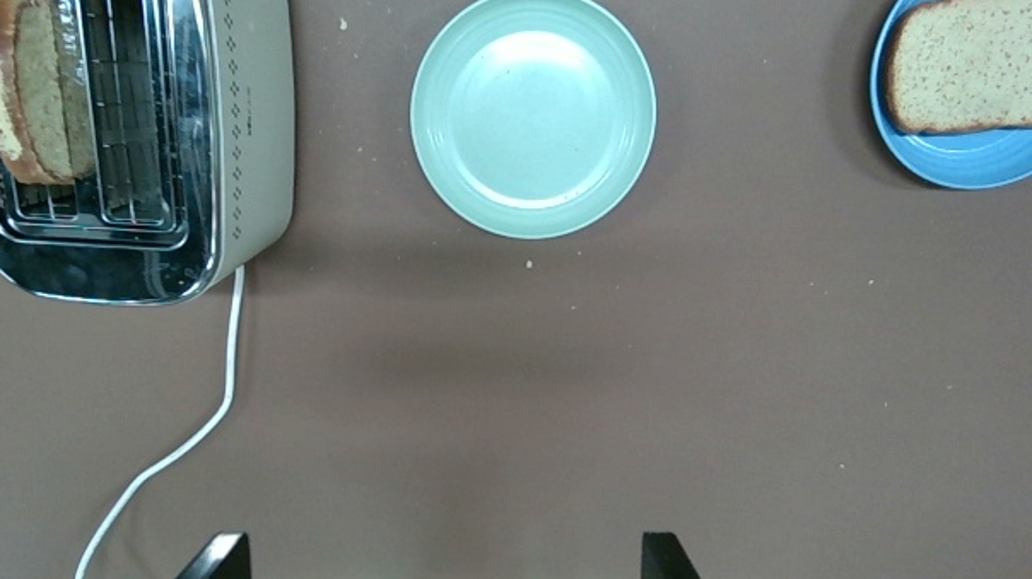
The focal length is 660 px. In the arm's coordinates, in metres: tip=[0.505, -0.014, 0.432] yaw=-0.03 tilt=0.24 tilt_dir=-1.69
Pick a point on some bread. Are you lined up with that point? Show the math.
Bread: at (35, 99)
Going straight down, the gripper lands at: (488, 205)
Gap right in the picture ≈ -0.238 m
Gap up in the picture ≈ 0.102 m
Picture right, in the arm's axes = (cos(yaw), sin(yaw)) = (cos(-0.03), sin(-0.03)) = (1.000, -0.030)
Picture up, in the arm's axes = (-sin(yaw), cos(yaw)) = (0.030, 1.000)
Move = gap right · picture right + gap up · picture up = -0.238 · (1.000, -0.030) + 0.102 · (0.030, 1.000) = (-0.235, 0.109) m
Goal = tip + move = (0.505, -0.014) + (-0.235, 0.109) = (0.270, 0.095) m
Length of the move = √((-0.235)² + 0.109²) = 0.259 m
Lined up (within 0.02 m)? 0.259 ≥ 0.02, so no
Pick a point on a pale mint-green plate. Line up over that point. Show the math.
Pale mint-green plate: at (532, 110)
Going straight down, the gripper lands at: (488, 205)
Gap right in the picture ≈ 0.038 m
Gap up in the picture ≈ 0.079 m
Picture right, in the arm's axes = (cos(yaw), sin(yaw)) = (cos(-0.03), sin(-0.03)) = (1.000, -0.030)
Picture up, in the arm's axes = (-sin(yaw), cos(yaw)) = (0.030, 1.000)
Move = gap right · picture right + gap up · picture up = 0.038 · (1.000, -0.030) + 0.079 · (0.030, 1.000) = (0.040, 0.078) m
Goal = tip + move = (0.505, -0.014) + (0.040, 0.078) = (0.545, 0.064) m
Length of the move = √(0.040² + 0.078²) = 0.088 m
Lined up already (within 0.02 m)? 0.088 ≥ 0.02, so no
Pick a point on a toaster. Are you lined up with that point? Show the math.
Toaster: at (171, 2)
Going straight down, the gripper lands at: (488, 205)
Gap right in the picture ≈ -0.171 m
Gap up in the picture ≈ 0.151 m
Picture right, in the arm's axes = (cos(yaw), sin(yaw)) = (cos(-0.03), sin(-0.03)) = (1.000, -0.030)
Picture up, in the arm's axes = (-sin(yaw), cos(yaw)) = (0.030, 1.000)
Move = gap right · picture right + gap up · picture up = -0.171 · (1.000, -0.030) + 0.151 · (0.030, 1.000) = (-0.166, 0.156) m
Goal = tip + move = (0.505, -0.014) + (-0.166, 0.156) = (0.339, 0.142) m
Length of the move = √((-0.166)² + 0.156²) = 0.228 m
Lined up (within 0.02 m)? 0.228 ≥ 0.02, so no
